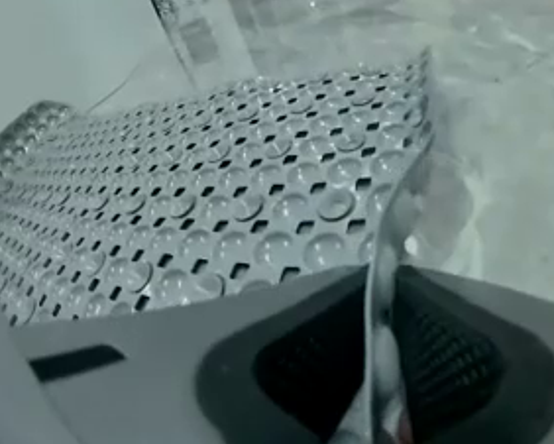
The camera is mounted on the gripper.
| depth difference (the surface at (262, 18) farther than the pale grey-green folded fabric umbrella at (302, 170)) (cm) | no pale grey-green folded fabric umbrella in view |
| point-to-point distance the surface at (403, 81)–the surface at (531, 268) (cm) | 17.8 |
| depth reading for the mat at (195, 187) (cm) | 22.9 |
